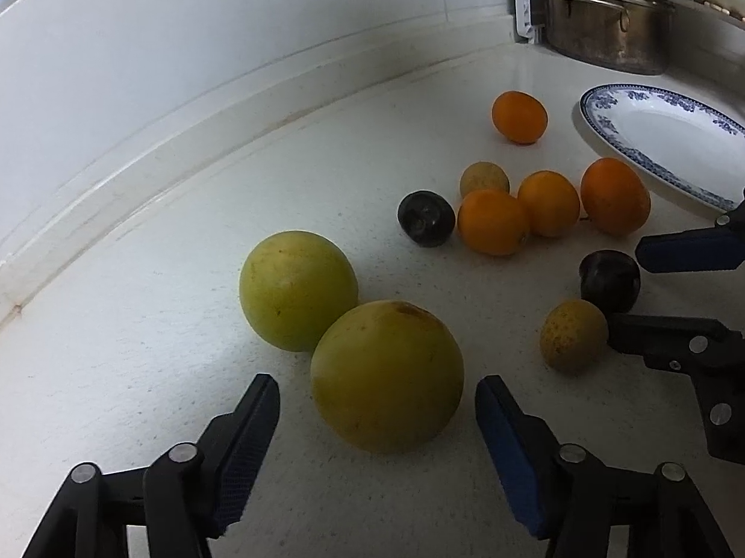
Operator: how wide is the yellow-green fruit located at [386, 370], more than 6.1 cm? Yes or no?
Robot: no
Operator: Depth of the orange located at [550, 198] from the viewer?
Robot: 15.5 cm
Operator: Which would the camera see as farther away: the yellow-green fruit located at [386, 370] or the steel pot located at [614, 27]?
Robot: the steel pot
